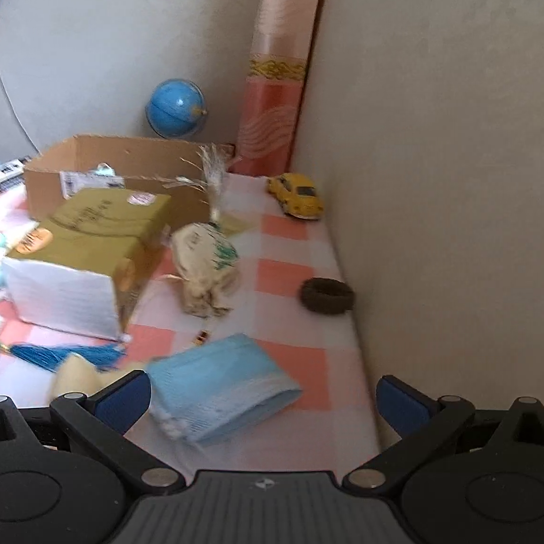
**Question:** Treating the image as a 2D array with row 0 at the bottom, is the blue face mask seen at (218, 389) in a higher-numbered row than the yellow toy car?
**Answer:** no

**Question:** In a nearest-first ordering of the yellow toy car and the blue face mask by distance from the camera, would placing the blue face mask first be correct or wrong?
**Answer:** correct

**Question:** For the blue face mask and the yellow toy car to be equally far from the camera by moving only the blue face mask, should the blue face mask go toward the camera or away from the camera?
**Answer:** away from the camera

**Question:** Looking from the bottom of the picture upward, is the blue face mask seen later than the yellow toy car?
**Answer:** no

